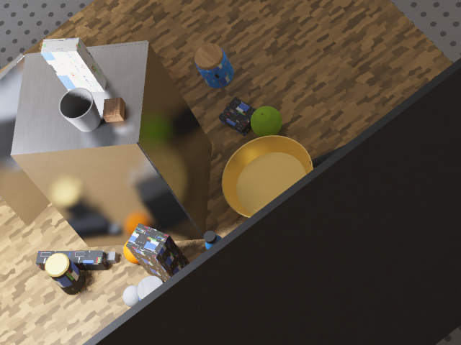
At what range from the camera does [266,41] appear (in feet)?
13.969

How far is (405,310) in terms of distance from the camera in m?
4.196

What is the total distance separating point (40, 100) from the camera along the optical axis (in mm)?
3737

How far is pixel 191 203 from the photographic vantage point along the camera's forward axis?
12.920 feet

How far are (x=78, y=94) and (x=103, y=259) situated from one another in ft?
1.873

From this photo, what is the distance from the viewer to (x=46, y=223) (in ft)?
13.731

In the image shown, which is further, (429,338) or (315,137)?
(429,338)

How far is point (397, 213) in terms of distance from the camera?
149.98 inches

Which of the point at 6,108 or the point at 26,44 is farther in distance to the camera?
the point at 26,44

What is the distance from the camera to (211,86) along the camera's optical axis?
4227mm

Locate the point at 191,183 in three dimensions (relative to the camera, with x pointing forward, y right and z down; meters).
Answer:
(3.957, -0.096, 0.028)

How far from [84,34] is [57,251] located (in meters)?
0.701

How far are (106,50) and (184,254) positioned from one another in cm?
59.2

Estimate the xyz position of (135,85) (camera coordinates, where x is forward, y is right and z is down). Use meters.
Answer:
(3.677, -0.222, -0.202)

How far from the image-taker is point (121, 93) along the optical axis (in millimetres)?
3678

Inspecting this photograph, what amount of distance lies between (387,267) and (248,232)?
59.9 cm

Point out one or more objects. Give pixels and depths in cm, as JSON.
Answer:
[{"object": "box", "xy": [156, 252], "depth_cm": 384.6}]

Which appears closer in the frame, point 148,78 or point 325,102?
point 148,78
